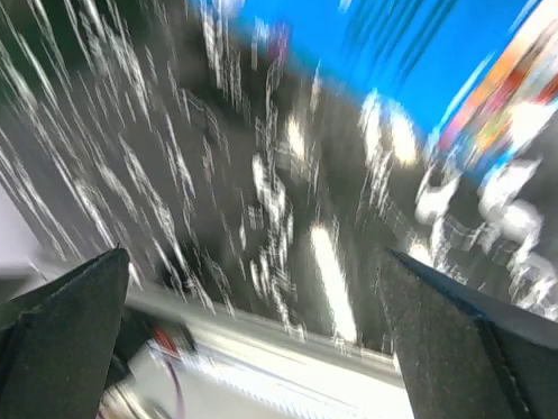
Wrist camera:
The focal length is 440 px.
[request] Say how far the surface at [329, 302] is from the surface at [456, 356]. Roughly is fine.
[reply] It's about 0.31m.
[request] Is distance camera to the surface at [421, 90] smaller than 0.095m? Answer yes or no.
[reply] no
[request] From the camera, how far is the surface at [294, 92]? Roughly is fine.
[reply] Depth: 0.29m.
